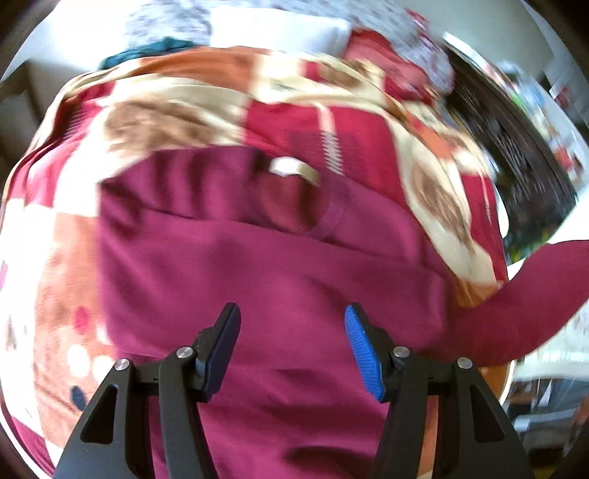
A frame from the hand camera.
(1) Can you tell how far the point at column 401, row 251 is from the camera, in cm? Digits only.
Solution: 22.7
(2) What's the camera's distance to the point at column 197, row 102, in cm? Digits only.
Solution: 26.3
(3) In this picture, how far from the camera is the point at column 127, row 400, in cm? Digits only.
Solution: 4.5
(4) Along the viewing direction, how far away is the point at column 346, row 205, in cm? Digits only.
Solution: 23.3
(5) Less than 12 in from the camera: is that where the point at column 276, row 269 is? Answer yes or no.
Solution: Yes.
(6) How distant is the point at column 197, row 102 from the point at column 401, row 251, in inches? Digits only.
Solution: 13.4
